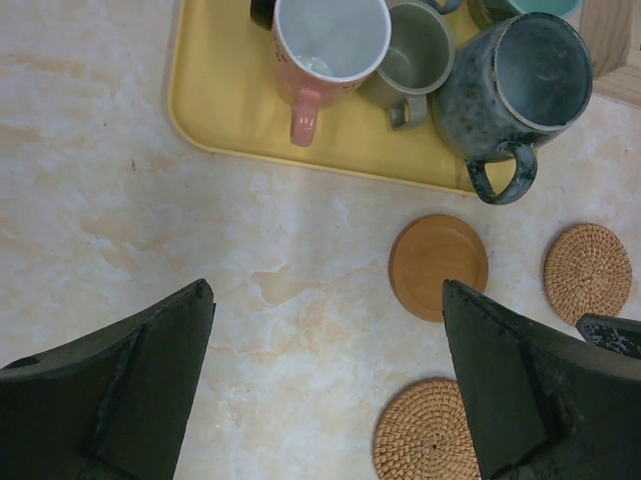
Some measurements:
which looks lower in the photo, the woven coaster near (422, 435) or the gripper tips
The woven coaster near (422, 435) is lower in the photo.
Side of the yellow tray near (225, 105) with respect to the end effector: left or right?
Compared with the jaws, the yellow tray near (225, 105) is off to the left.
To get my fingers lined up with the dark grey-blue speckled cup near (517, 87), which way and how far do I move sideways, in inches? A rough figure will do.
In the left-right direction, the dark grey-blue speckled cup near (517, 87) is displaced from the claw by 6 in to the right.
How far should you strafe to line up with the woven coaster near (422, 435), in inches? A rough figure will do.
With respect to the gripper tips, the lateral displacement of the woven coaster near (422, 435) is 3 in to the right.
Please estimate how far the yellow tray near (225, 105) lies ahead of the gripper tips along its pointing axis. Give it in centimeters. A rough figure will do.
The axial distance from the jaws to the yellow tray near (225, 105) is 18 cm.
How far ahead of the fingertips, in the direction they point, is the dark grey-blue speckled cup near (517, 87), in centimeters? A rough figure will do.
Only counting the approach direction, the dark grey-blue speckled cup near (517, 87) is forward of the fingertip plane by 20 cm.
